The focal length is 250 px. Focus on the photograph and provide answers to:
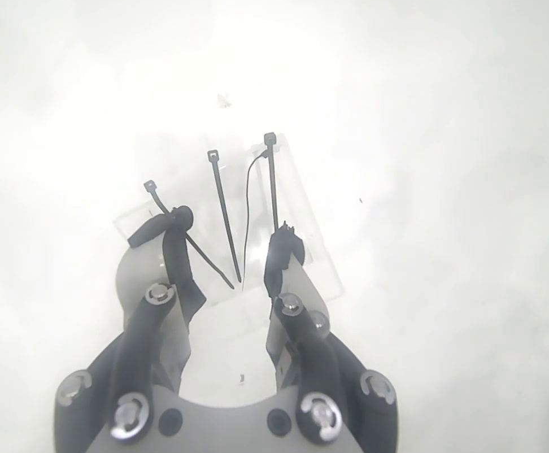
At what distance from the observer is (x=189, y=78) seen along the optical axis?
14.2 cm

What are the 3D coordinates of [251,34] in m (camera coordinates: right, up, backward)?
(-0.015, 0.103, -0.144)

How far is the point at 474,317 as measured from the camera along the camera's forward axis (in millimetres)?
221

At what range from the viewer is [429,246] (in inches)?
7.79

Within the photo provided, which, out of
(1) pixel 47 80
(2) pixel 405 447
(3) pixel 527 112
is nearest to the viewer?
(1) pixel 47 80

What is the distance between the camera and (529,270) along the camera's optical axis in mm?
217

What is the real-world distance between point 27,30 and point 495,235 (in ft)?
1.027

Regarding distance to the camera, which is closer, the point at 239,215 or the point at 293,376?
the point at 293,376

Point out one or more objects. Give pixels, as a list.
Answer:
- clear plate (318, 239)
- thin dark strand (247, 200)

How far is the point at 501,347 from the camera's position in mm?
233

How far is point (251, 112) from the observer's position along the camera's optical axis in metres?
0.153

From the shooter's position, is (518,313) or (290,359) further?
(518,313)

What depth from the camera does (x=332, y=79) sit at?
6.22 inches

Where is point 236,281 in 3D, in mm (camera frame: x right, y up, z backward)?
(-29, -41, -178)

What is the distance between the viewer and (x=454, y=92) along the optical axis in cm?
17.3

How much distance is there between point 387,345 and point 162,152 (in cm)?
22.2

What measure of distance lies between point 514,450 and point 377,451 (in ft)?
1.089

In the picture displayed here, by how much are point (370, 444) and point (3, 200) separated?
22.1cm
